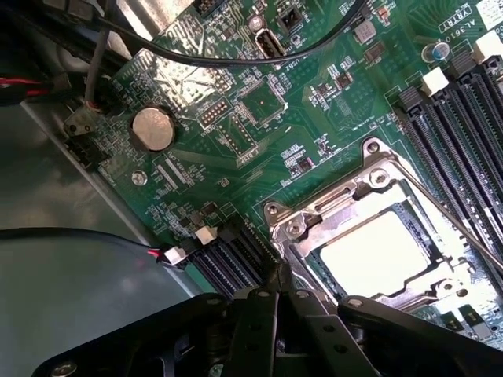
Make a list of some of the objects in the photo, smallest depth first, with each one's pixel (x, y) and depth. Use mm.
- black cable: [147, 44], 106 mm
- black cable: [93, 76], 116 mm
- black cable: [42, 232], 117 mm
- black RAM slot: [485, 83], 125 mm
- black RAM slot: [469, 99], 127 mm
- black RAM slot: [486, 155], 134 mm
- metal CPU socket bracket: [385, 181], 140 mm
- silver coin cell battery: [154, 127], 144 mm
- black RAM slot: [235, 234], 145 mm
- green motherboard: [247, 138], 147 mm
- black RAM slot: [212, 252], 163 mm
- black RAM slot: [248, 275], 167 mm
- black RAM slot: [207, 269], 167 mm

